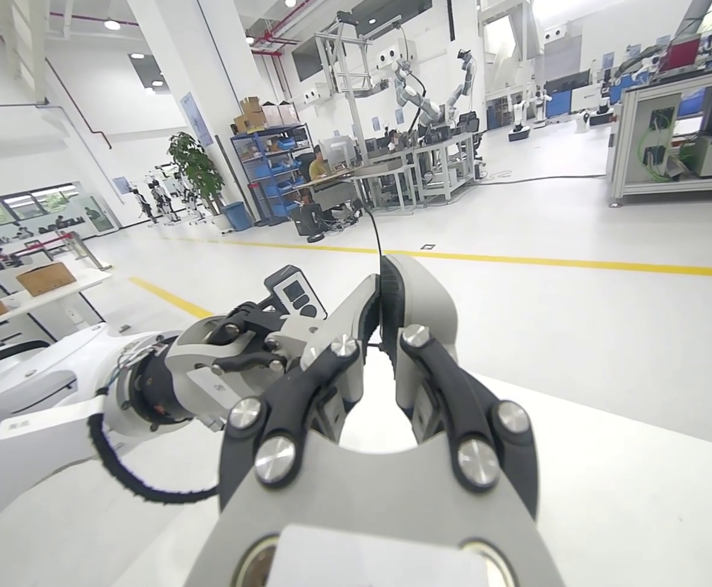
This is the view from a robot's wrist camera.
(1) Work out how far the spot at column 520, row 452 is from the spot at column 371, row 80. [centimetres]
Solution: ~520.3 centimetres.
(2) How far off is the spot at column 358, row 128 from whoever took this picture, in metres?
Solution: ~3.909 metres.
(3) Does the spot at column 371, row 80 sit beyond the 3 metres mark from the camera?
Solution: Yes.
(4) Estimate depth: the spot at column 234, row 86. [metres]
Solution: ~4.400 metres.
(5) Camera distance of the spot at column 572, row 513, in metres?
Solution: ~0.283 metres.
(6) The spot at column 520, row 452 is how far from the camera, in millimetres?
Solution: ~62 millimetres.
